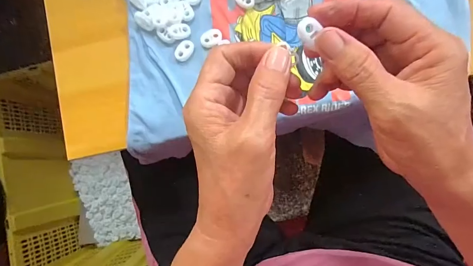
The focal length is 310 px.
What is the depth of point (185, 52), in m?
0.311
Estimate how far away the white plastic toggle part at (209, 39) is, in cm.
31.2
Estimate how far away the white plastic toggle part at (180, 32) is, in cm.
31.4
